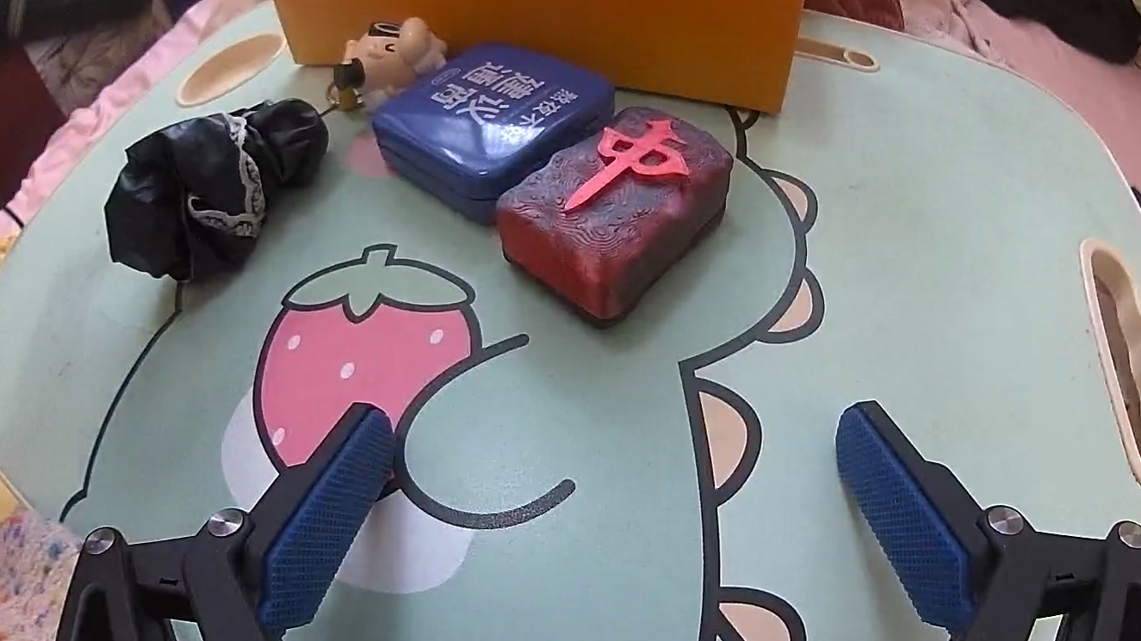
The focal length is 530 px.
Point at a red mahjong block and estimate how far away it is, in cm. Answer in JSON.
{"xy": [616, 208], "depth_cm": 12.7}
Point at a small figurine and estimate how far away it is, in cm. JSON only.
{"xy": [396, 53], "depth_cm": 18.1}
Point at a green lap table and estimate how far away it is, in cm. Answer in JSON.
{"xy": [917, 230], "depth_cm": 15.6}
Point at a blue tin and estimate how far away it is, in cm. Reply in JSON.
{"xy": [495, 126], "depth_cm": 15.4}
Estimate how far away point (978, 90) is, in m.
0.215
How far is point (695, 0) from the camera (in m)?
0.160
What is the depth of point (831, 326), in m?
0.134
